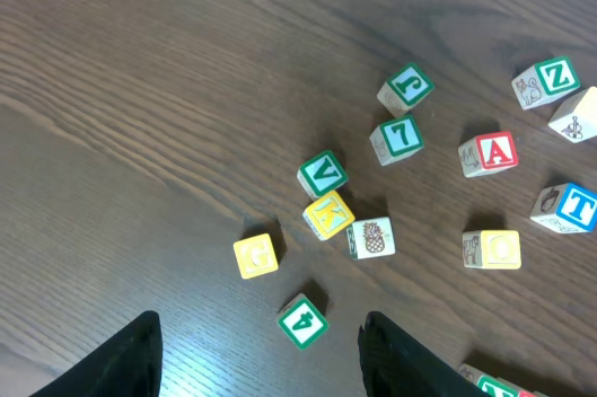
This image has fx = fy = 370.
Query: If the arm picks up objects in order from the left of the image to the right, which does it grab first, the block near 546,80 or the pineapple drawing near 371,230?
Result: The pineapple drawing
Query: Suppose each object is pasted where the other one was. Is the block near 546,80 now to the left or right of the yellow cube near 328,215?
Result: Left
